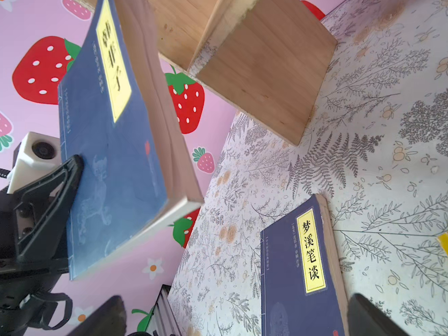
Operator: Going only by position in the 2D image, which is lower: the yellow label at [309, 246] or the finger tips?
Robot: The finger tips
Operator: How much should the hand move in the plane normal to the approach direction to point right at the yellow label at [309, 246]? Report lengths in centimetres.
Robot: 9.2 cm to the right; 10.7 cm down
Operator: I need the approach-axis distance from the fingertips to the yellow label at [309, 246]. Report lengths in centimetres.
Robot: 15.3 cm
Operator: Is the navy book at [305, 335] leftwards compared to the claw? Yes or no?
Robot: No
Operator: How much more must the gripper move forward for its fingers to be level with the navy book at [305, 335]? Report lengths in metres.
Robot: 0.084 m
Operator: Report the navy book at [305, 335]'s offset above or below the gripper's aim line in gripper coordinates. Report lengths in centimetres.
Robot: 16.0 cm down
